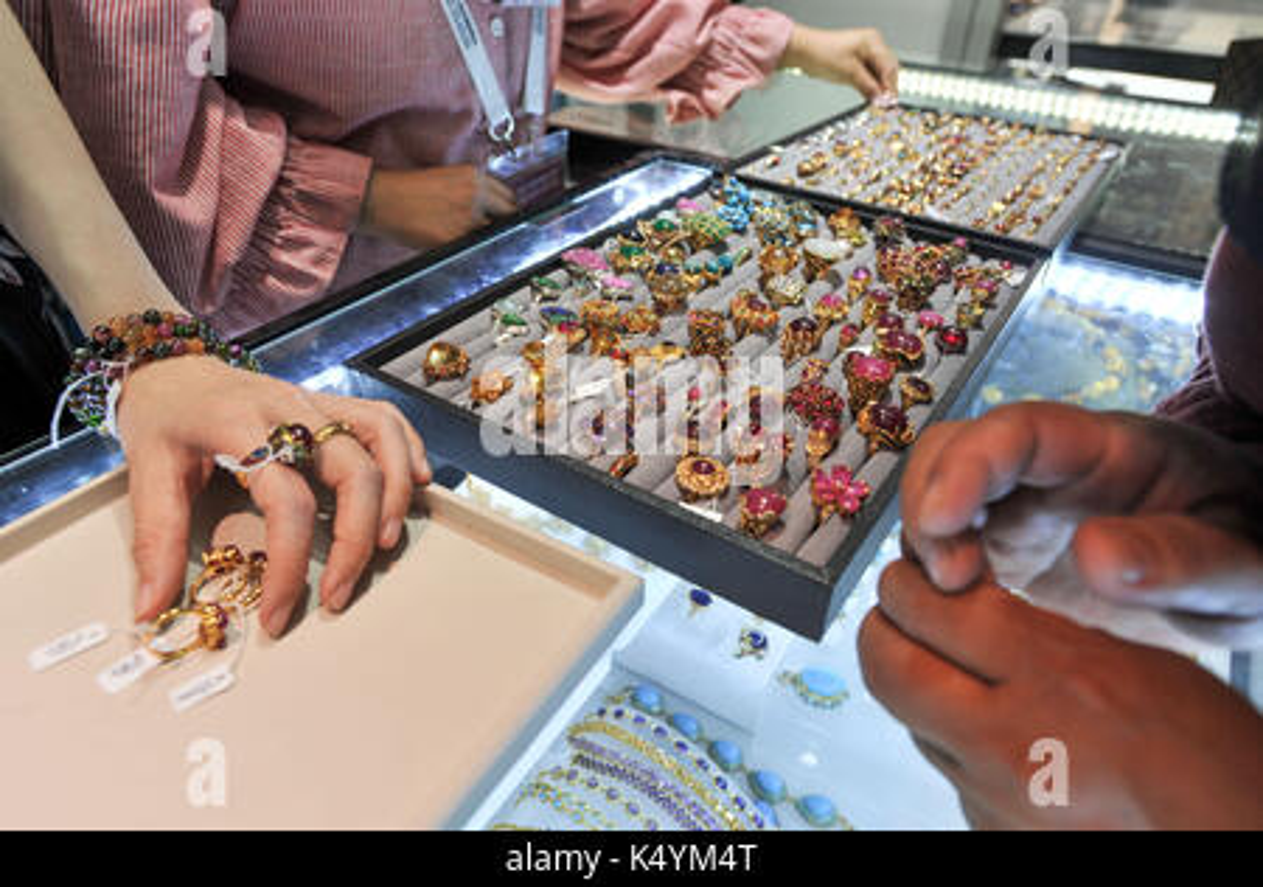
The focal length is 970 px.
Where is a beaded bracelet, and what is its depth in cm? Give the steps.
Location: (133, 355)
Endpoints: (57, 405), (209, 327)
Size in pixels = sqrt((209 - 57)^2 + (405 - 327)^2) = 171 px
Real size ≈ 6.6 cm
Distance = focal length * real size / size in pixels = 970 * 6.6 / 171 = 37.4 cm
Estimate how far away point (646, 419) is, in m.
0.481
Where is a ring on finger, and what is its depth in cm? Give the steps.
Location: (273, 453)
Endpoints: (225, 470), (312, 439)
Size in pixels = sqrt((312 - 225)^2 + (470 - 439)^2) = 92 px
Real size ≈ 3.2 cm
Distance = focal length * real size / size in pixels = 970 * 3.2 / 92 = 33.7 cm
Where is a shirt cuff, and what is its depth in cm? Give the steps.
Location: (298, 234)
Endpoints: (239, 332), (346, 152)
Size in pixels = sqrt((346 - 239)^2 + (332 - 152)^2) = 209 px
Real size ≈ 12.0 cm
Distance = focal length * real size / size in pixels = 970 * 12.0 / 209 = 55.7 cm
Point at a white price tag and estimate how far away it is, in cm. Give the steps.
Location: (68, 647)
Endpoints: (29, 663), (108, 630)
Size in pixels = sqrt((108 - 29)^2 + (663 - 630)^2) = 86 px
Real size ≈ 2.8 cm
Distance = focal length * real size / size in pixels = 970 * 2.8 / 86 = 31.6 cm
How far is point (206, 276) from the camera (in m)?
0.521
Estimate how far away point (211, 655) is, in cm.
32.1
